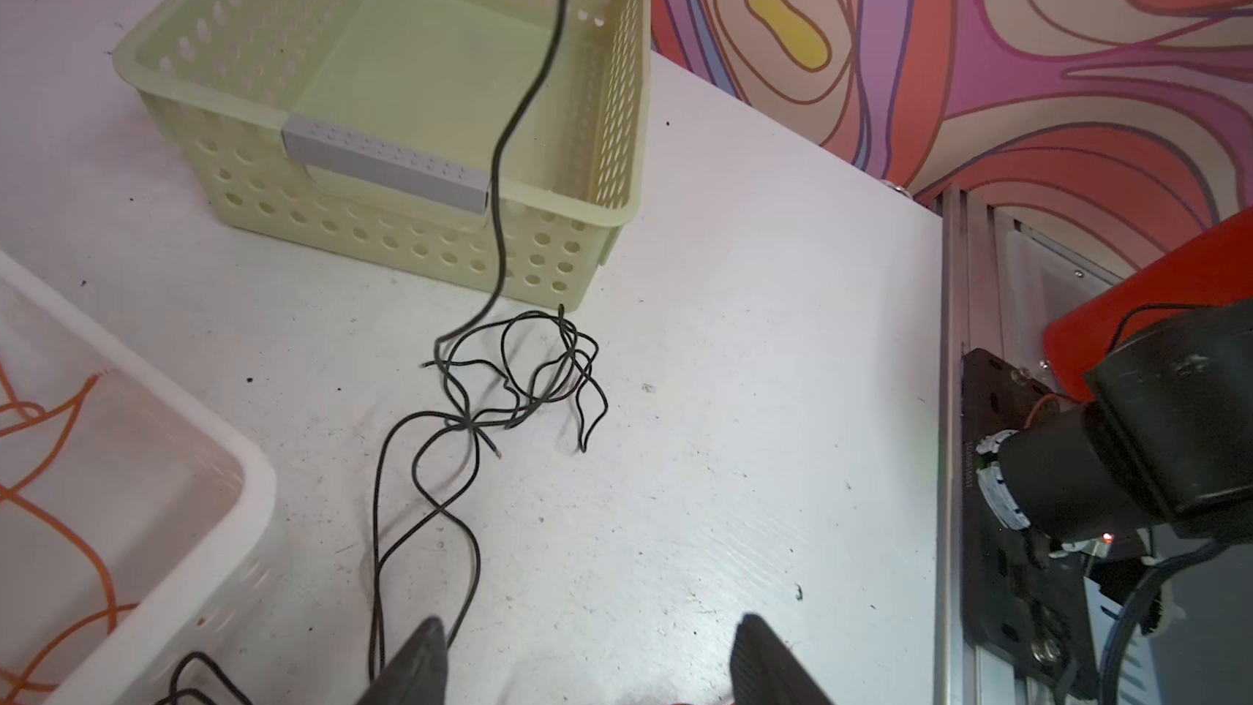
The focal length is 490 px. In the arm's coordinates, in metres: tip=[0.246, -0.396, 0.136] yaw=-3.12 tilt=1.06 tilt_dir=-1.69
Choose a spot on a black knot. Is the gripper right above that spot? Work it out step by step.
Black knot: at (473, 421)
Going straight down, the gripper lands at: (507, 681)
Error right in the image ≈ -0.026 m
Error up in the image ≈ 0.103 m
Image right, in the arm's axes = (cos(yaw), sin(yaw)) = (cos(-3.12), sin(-3.12)) = (-1.000, -0.022)
Image up, in the arm's axes = (-sin(yaw), cos(yaw)) = (0.022, -1.000)
Move = error right * image right + error up * image up = -0.026 * (-1.000, -0.022) + 0.103 * (0.022, -1.000) = (0.028, -0.102) m
New position = tip + move = (0.246, -0.396) + (0.028, -0.102) = (0.274, -0.498) m
Length of the move = sqrt(0.028^2 + (-0.102)^2) = 0.106 m
Lined up (within 0.02 m)? 0.106 >= 0.02, so no
